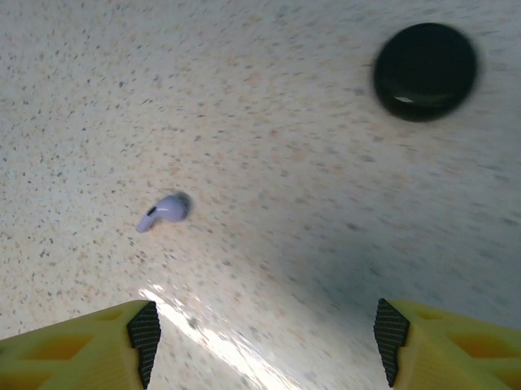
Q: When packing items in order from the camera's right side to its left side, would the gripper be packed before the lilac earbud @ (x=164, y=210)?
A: yes
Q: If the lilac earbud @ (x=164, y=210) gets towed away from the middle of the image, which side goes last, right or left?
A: right
